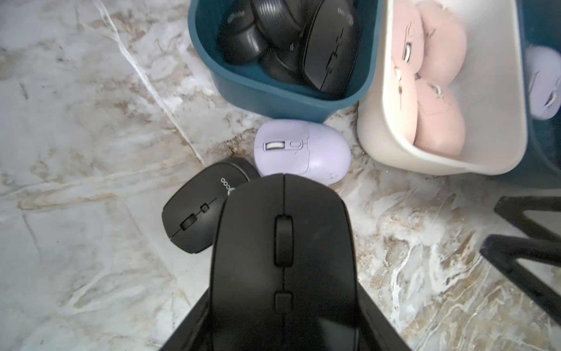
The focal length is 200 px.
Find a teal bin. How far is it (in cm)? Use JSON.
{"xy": [246, 87], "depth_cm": 15.8}
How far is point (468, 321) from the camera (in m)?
0.231
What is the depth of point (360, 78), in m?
0.191
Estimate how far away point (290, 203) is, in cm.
7.8
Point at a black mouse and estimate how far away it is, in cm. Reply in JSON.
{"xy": [283, 273], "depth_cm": 7.2}
